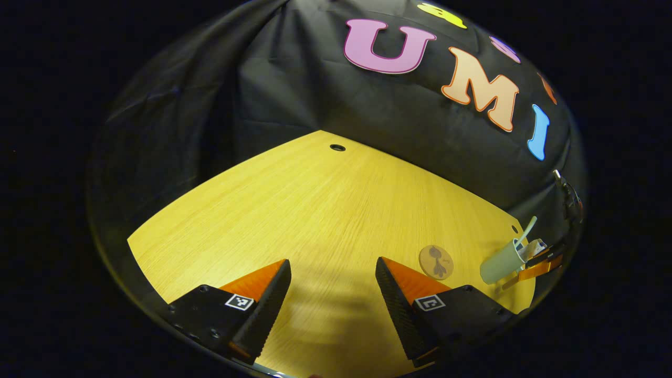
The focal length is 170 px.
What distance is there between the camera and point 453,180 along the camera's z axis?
22.20 inches

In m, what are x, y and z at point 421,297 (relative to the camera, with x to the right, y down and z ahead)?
(0.053, 0.074, 0.075)

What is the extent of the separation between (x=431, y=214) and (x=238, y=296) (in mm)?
412

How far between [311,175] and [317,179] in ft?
0.06

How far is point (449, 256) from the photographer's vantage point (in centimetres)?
25.6

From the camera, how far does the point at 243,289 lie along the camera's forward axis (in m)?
0.08

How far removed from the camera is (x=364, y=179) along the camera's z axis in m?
0.41

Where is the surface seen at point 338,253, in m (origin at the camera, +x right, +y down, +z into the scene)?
(0.004, 0.099, 0.230)

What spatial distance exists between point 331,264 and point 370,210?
154 mm

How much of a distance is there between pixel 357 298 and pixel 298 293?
0.242 ft

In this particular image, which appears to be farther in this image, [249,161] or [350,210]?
[249,161]

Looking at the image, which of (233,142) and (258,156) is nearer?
(258,156)

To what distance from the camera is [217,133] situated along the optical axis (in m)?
0.52

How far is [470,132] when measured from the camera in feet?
1.38

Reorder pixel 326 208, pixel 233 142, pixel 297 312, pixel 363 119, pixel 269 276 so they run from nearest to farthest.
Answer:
pixel 269 276, pixel 297 312, pixel 326 208, pixel 363 119, pixel 233 142

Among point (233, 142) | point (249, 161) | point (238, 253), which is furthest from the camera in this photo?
point (233, 142)

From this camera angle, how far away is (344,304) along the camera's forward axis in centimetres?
16.4

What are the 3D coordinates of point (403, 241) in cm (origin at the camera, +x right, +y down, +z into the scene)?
(12.1, 9.9, 27.3)

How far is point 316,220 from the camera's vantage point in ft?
0.90

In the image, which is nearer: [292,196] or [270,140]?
[292,196]

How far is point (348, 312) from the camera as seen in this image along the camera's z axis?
156mm

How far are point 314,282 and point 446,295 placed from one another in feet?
0.53

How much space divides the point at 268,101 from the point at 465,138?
2.520 ft
